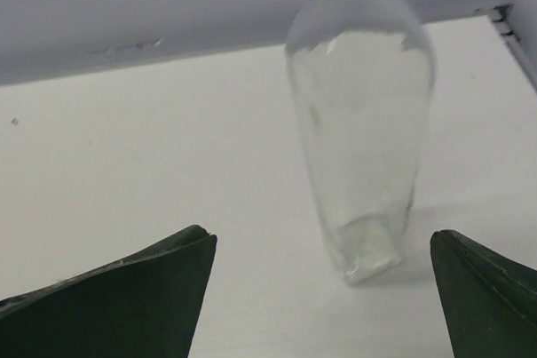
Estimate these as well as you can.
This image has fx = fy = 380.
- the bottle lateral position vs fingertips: right 2 cm
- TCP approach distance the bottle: 6 cm
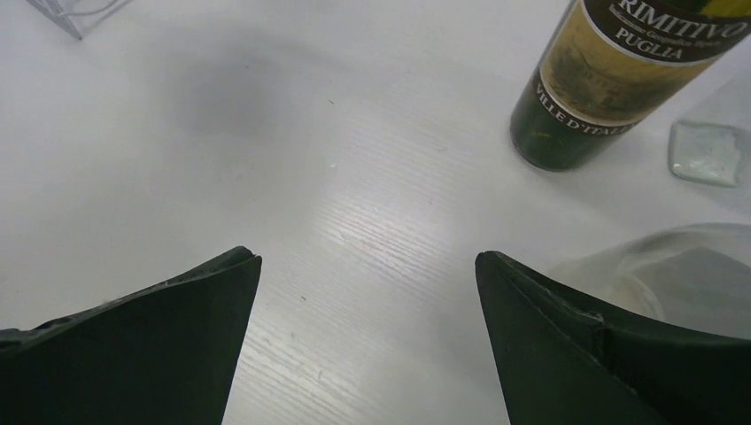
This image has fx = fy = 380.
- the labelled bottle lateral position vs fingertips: right 12 cm
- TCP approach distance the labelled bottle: 8 cm
